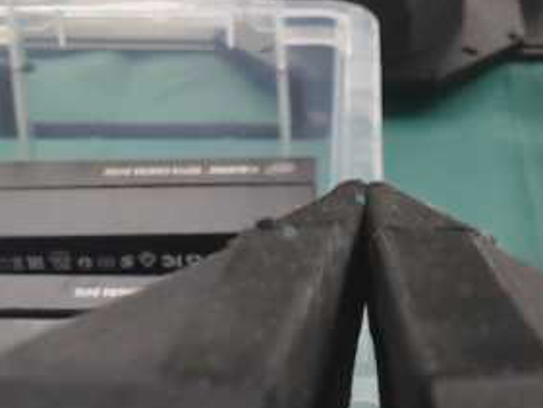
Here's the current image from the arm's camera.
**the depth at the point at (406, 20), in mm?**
711 mm

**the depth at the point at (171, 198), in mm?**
494 mm

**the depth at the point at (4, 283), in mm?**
459 mm

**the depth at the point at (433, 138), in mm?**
686 mm

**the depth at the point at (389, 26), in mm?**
712 mm

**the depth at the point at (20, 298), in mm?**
452 mm

